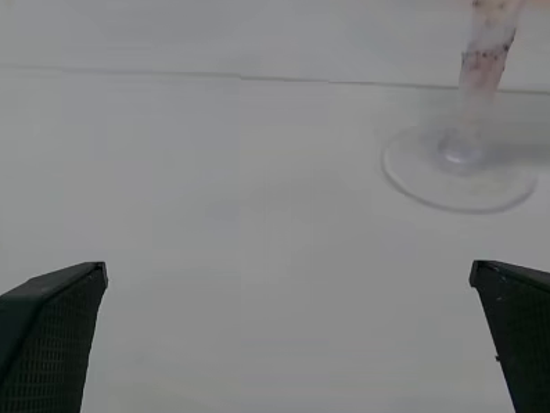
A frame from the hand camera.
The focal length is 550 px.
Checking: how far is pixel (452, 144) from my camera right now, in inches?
10.5 inches

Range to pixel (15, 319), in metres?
0.068 metres

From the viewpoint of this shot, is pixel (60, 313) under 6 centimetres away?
No

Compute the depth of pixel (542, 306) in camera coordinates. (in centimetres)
8.4 centimetres

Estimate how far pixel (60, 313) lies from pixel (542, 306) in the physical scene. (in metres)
0.072 metres

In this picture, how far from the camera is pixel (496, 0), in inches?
8.4 inches

